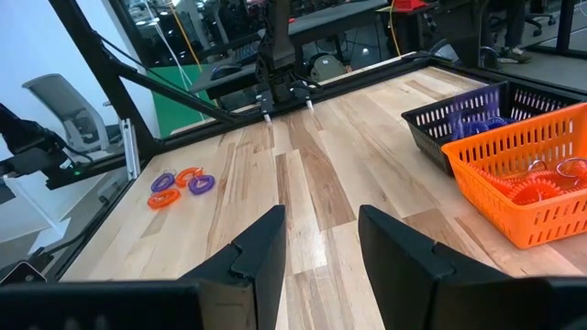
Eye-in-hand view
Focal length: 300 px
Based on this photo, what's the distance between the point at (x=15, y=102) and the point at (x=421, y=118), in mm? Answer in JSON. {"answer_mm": 3141}
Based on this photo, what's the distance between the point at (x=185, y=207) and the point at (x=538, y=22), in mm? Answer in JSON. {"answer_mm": 3917}
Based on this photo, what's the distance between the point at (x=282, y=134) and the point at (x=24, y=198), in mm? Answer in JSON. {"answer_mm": 3015}
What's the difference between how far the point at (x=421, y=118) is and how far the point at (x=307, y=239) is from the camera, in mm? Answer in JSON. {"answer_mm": 74}
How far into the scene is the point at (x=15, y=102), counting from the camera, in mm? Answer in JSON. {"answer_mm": 2351}
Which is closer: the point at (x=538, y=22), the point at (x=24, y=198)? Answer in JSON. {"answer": "point at (x=24, y=198)"}
